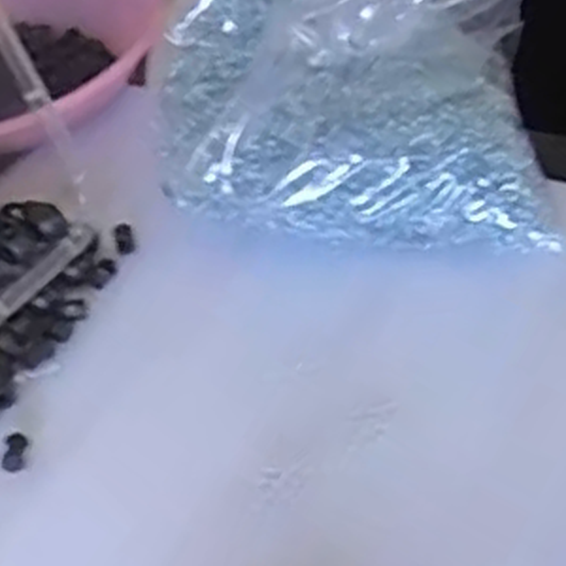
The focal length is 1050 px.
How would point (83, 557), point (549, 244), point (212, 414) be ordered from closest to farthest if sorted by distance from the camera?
1. point (83, 557)
2. point (212, 414)
3. point (549, 244)

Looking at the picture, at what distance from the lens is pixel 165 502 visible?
0.374 meters

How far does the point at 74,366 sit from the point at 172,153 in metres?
0.106

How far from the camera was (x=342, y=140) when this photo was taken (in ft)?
1.470

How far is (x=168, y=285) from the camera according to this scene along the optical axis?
465 mm

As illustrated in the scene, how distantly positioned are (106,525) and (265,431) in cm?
6.6

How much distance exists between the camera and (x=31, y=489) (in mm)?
393

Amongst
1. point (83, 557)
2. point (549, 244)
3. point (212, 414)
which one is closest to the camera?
point (83, 557)

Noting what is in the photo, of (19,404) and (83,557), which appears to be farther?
(19,404)

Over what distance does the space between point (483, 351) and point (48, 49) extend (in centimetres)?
36.6

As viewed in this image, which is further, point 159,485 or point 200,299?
point 200,299

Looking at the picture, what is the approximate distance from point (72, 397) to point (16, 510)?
54 millimetres

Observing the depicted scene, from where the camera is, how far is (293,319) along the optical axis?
443mm

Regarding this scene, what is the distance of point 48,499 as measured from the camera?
0.387 meters

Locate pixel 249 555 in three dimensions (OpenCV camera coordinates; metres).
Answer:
(-0.011, 0.089, 0.354)

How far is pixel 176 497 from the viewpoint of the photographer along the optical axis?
1.229 feet

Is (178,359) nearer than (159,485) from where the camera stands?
No

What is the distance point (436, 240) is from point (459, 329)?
49 mm

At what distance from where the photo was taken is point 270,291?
1.483ft

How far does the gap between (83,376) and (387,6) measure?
0.657 ft

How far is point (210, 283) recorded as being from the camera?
45.9 centimetres

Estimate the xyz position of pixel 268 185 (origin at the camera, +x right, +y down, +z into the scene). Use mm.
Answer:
(-6, -42, 456)

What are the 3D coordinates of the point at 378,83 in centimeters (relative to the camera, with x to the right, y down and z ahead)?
(4.3, -9.0, 47.0)
